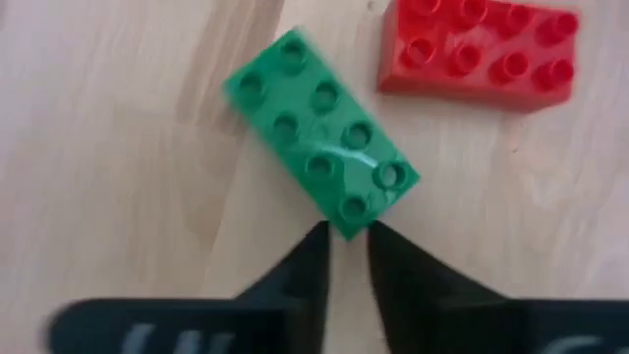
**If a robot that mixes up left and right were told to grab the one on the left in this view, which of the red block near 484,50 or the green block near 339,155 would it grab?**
the red block

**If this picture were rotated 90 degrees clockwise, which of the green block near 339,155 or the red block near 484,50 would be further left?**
the green block

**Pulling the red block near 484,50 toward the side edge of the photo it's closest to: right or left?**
right

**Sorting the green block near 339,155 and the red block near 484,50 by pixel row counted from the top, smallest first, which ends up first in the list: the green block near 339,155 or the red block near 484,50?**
the red block

